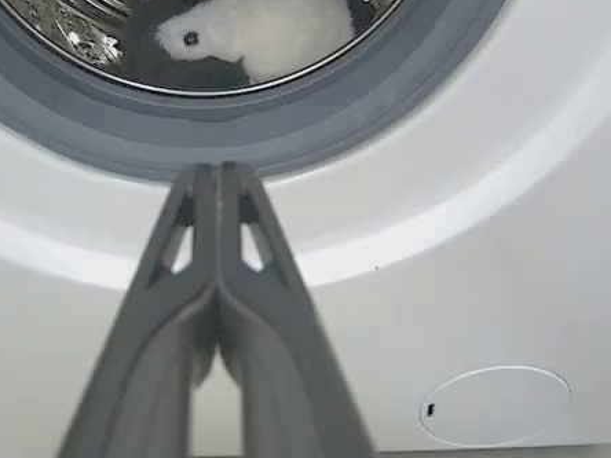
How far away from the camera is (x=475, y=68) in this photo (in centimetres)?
37.7

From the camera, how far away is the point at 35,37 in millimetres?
436

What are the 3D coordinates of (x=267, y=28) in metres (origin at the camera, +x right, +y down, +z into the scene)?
(-0.033, -0.171, 0.559)

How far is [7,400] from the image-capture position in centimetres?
53.4

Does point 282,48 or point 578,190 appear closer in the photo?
point 578,190

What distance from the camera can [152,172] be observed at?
0.411 metres

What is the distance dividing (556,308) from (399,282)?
0.371 feet

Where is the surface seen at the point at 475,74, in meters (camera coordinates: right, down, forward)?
(0.094, -0.086, 0.379)

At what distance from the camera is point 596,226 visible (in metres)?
0.432

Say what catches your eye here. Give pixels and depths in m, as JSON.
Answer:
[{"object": "plush toy", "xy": [258, 26], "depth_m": 0.560}]

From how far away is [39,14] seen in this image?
447 millimetres

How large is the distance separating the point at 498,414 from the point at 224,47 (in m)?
0.371

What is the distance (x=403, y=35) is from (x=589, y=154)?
12.4 cm

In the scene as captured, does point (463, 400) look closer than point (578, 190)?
No

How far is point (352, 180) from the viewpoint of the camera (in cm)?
42.5

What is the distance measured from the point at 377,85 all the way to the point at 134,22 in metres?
0.255

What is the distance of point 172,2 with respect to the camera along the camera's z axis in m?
0.547
